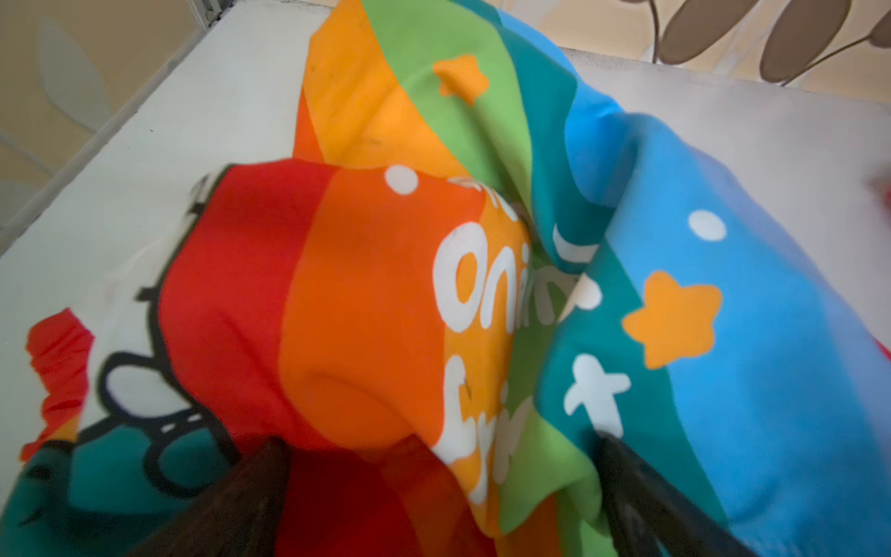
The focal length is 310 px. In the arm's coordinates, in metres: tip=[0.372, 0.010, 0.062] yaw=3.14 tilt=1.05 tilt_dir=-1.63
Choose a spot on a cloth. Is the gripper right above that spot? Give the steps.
Cloth: at (573, 316)
Going straight down, the gripper lands at: (430, 471)
Gap right in the picture: about 0.033 m
Gap up in the picture: about 0.030 m
Picture right, in the arm's axes = (cos(yaw), sin(yaw)) = (cos(3.14), sin(3.14)) = (-1.000, 0.002)
Picture up, in the arm's axes = (-sin(yaw), cos(yaw)) = (-0.002, -1.000)
Move = gap right * picture right + gap up * picture up = 0.033 * (-1.000, 0.002) + 0.030 * (-0.002, -1.000) = (-0.033, -0.030) m
New position = tip + move = (0.372, 0.010) + (-0.033, -0.030) = (0.339, -0.020) m
Length of the move = sqrt((-0.033)^2 + (-0.030)^2) = 0.045 m
Lined up (within 0.02 m)? 0.045 >= 0.02, so no
